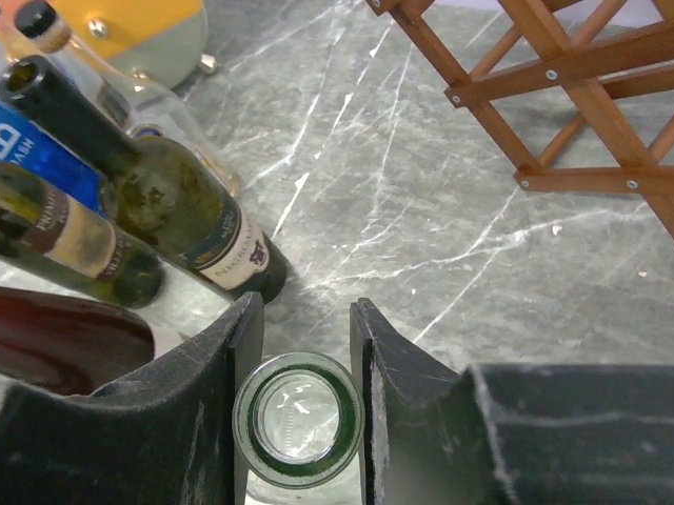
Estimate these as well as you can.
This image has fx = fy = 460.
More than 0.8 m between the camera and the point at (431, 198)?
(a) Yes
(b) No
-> b
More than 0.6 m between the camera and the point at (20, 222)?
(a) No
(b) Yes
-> a
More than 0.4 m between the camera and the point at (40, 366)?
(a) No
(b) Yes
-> a
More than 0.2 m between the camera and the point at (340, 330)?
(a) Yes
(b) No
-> a
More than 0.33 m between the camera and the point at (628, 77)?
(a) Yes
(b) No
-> a
